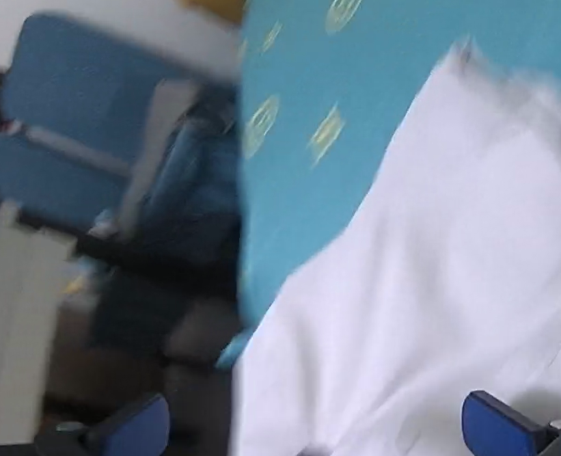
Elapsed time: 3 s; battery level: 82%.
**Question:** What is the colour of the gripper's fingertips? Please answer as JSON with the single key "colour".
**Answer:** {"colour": "blue"}

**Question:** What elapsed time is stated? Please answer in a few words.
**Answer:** 3 seconds

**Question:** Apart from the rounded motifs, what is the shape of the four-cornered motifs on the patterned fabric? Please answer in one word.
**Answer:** Diamond

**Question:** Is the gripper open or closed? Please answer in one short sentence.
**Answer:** The gripper is open.

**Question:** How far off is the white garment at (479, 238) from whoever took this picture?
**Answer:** 8.4 inches

